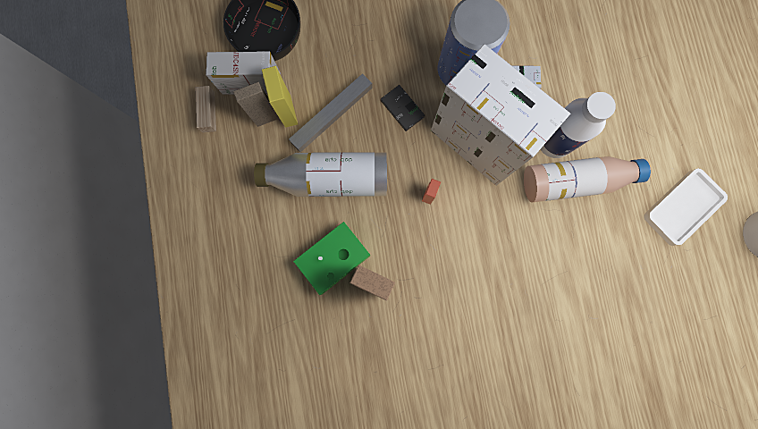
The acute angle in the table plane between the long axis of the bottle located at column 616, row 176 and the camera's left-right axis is 7 deg.
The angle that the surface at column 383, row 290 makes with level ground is 0 deg.
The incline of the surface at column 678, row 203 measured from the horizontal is 0 deg.
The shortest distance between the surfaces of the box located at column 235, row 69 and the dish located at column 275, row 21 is 0.4 inches.
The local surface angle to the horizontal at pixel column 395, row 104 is 0 deg.
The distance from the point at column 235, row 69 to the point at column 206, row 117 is 3.1 inches.
